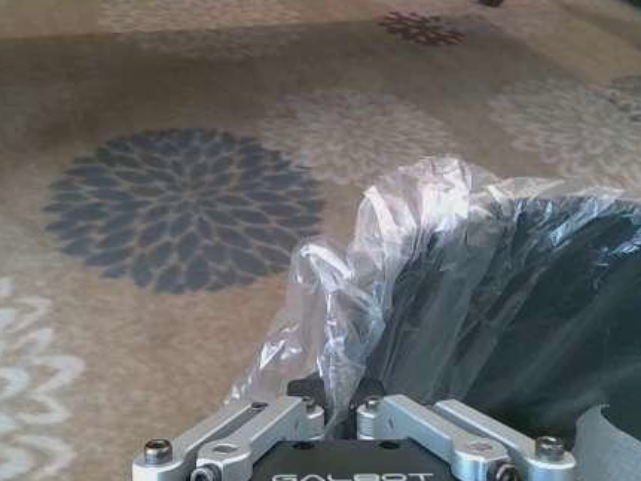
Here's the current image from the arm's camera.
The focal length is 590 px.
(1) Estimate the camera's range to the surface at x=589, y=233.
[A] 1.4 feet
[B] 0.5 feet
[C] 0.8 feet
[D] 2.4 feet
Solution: C
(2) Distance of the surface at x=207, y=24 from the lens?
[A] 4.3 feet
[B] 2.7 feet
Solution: A
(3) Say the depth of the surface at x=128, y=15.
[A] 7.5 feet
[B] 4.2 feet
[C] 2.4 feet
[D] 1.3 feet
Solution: B
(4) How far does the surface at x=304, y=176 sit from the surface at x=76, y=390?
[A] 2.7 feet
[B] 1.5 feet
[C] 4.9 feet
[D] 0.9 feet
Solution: B
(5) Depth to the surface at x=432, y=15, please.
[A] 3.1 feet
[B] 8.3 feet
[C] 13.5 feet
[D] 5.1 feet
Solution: D
